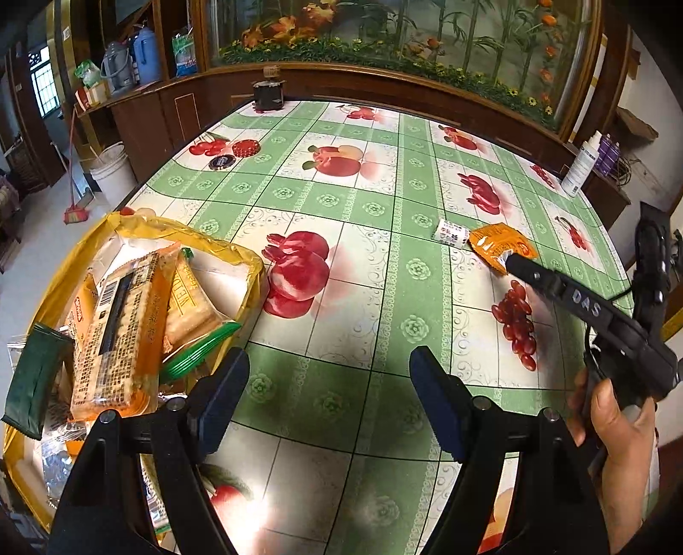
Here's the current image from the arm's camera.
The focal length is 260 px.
Question: If you measured straight from the surface at x=310, y=176 to the surface at x=146, y=421 with a ruler, what would you get?
1. 28.7 centimeters 2. 126.4 centimeters 3. 60.2 centimeters
Answer: 1. 28.7 centimeters

Question: Is the separation between the surface at x=494, y=180 and the camera under 22 centimeters?
1. No 2. Yes
Answer: 1. No

Question: depth from camera for the surface at x=310, y=176
1. 56.2 centimeters 2. 29.2 centimeters
Answer: 2. 29.2 centimeters

